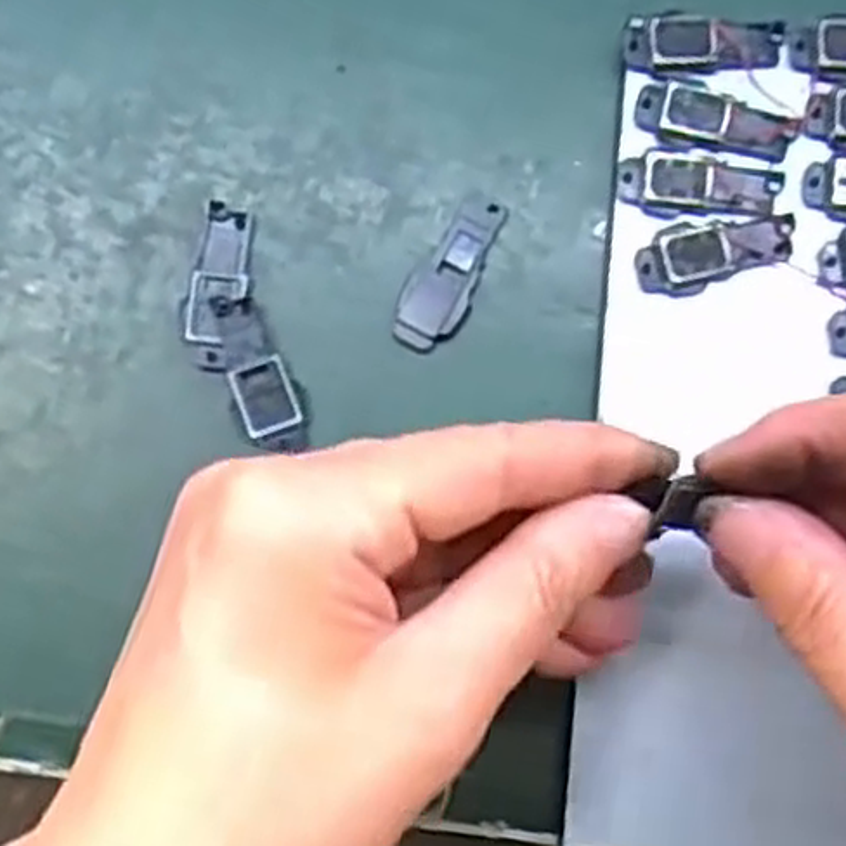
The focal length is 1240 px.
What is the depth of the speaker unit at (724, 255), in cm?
30.3
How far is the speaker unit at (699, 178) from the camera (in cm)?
30.4
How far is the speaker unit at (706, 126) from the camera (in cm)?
30.6
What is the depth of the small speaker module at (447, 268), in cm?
30.6
